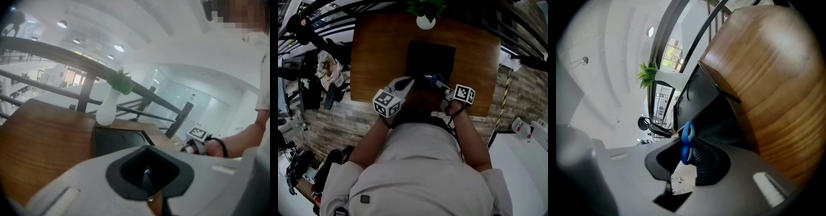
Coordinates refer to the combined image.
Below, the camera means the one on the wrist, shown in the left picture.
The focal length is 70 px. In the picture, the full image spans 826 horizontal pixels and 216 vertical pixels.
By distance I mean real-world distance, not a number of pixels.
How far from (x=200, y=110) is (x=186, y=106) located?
214.4 cm

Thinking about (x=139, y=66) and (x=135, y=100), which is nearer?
(x=135, y=100)

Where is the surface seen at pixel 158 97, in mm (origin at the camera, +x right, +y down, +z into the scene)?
(244, -115, 745)

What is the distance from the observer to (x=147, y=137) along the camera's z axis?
34.8cm

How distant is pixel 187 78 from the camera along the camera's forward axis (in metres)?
3.118

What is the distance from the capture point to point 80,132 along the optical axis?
277 millimetres

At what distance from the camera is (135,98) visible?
8.380 ft

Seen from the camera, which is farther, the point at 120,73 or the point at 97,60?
the point at 97,60

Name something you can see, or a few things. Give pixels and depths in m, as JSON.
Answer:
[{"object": "container", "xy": [117, 139], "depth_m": 0.252}]

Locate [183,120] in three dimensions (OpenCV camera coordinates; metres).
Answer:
(1.130, 0.294, 1.483)

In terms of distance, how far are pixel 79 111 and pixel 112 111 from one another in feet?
0.849

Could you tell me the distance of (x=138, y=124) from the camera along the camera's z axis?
0.606 m

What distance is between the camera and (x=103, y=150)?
185mm

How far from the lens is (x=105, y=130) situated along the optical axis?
262mm

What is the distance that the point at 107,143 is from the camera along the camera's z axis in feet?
0.712

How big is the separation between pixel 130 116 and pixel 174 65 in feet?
7.559

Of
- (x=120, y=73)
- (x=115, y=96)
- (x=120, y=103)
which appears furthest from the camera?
(x=120, y=103)

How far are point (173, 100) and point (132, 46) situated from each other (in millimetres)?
4645
